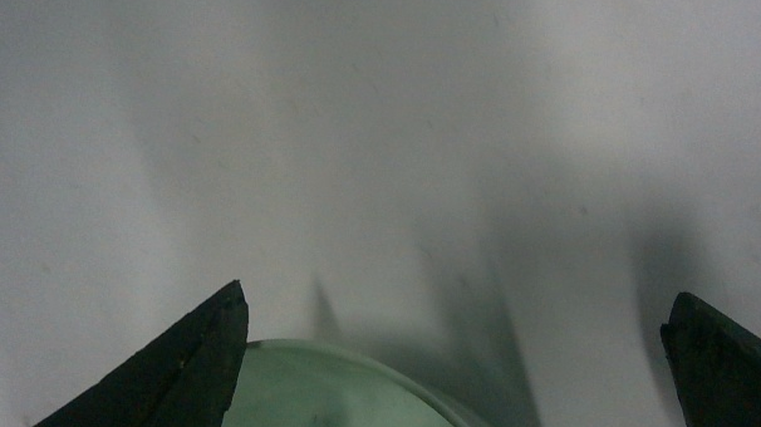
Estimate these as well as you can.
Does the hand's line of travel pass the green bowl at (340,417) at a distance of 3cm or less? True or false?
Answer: false
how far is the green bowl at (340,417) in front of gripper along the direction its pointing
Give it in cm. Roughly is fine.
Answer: 1
